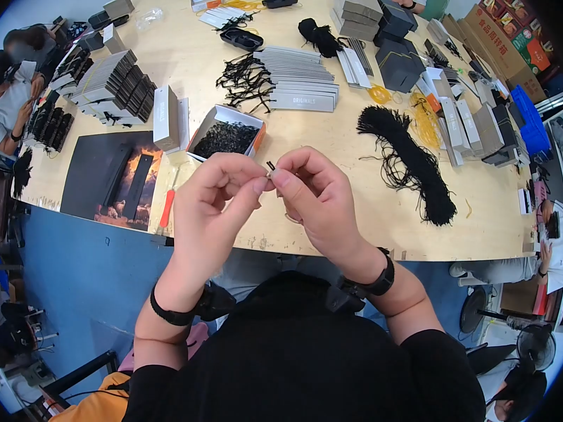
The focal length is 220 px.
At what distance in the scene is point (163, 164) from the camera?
346 mm

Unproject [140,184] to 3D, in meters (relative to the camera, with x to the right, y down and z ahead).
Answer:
(-0.259, -0.048, 0.337)

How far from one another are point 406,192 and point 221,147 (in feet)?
1.194

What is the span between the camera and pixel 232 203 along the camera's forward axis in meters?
0.169

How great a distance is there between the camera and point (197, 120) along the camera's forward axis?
365mm

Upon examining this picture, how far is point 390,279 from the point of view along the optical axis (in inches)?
9.30

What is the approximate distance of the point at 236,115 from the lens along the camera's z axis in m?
0.360

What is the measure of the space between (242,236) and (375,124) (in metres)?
0.341

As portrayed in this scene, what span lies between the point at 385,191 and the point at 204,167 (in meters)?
0.338

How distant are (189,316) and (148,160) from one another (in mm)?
291

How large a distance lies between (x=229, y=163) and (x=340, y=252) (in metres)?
0.126

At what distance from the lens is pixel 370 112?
0.393 meters

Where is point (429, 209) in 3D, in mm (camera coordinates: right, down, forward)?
(311, -2, 378)

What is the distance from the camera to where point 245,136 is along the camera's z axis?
14.04 inches

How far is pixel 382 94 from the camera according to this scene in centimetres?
40.9

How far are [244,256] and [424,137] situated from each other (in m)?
0.516

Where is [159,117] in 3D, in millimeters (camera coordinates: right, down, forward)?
(-209, -162, 307)

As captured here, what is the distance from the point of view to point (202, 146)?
1.151 ft
